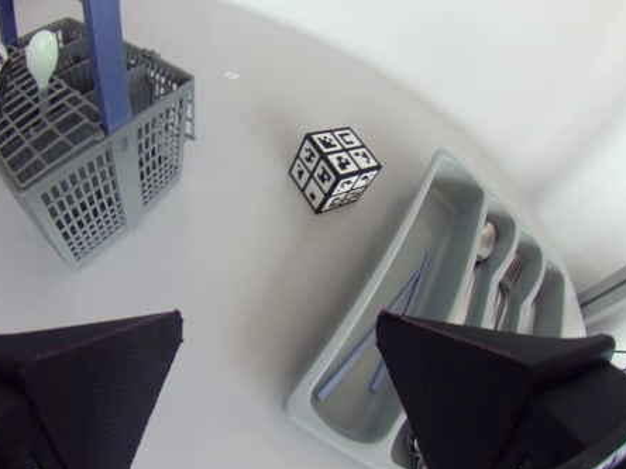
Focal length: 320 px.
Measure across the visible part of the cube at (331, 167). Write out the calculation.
Real size ≈ 7.9 cm
Edge pixels: (300, 187), (364, 146)
Size in the image = √((364 − 300)² + (187 − 146)²) = 76 px
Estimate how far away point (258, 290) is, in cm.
27.2
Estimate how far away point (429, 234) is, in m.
0.36
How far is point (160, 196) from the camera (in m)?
0.28
